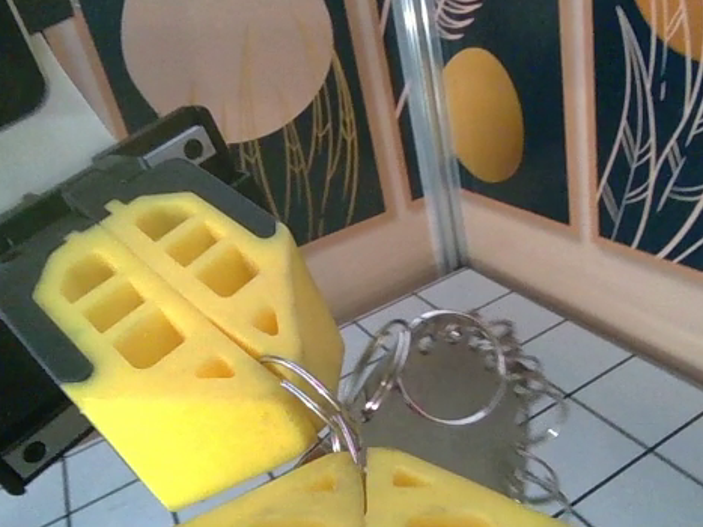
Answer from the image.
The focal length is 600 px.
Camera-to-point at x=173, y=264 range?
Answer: 4.5 inches
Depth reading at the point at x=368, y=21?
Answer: 30.7 inches
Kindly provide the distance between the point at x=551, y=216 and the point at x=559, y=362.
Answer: 7.1 inches
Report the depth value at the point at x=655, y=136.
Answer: 21.9 inches
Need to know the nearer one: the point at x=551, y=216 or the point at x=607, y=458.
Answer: the point at x=607, y=458
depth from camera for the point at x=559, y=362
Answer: 26.4 inches
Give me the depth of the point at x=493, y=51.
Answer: 28.0 inches
